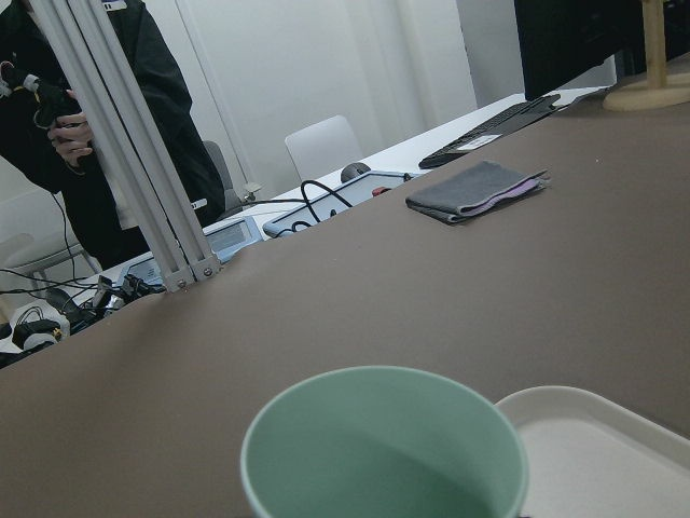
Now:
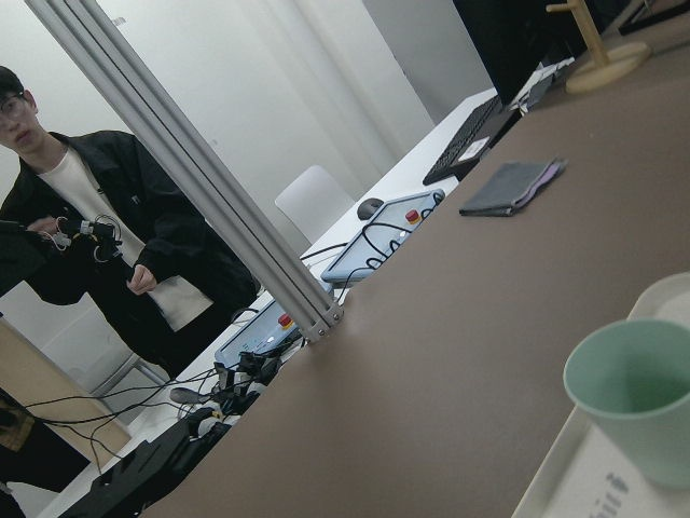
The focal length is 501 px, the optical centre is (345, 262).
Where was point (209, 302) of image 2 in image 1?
hidden
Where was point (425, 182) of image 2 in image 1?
[421, 165]
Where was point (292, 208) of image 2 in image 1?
[299, 150]
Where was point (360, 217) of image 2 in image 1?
[342, 178]
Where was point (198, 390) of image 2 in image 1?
[73, 298]
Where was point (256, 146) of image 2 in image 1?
[289, 73]
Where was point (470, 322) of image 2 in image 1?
[317, 339]
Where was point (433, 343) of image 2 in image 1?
[264, 349]
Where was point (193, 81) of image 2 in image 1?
out of view
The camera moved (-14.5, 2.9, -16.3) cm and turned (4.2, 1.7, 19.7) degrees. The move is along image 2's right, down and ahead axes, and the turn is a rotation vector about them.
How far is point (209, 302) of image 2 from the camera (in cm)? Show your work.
In image 1: hidden, so can't triangulate
Depth ≈ 157.3 cm
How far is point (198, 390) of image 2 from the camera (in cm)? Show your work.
In image 1: (73, 298)
Lens distortion: small
With the camera's turn undone = (73, 298) rotated by (-4.2, -1.7, -19.7) degrees = (85, 431)
Disparity in x = 85 - 198 = -113 px
Pixels from centre = 85 - 345 = -260 px
Depth = (focal length × move right - pixels from centre × move ahead) / disparity = (501 × (-14.5) - (-260) × (-16.3)) / (-113) = (-7264.5 - 4238) / (-113) = -11502.5 / (-113) = 101.8 cm
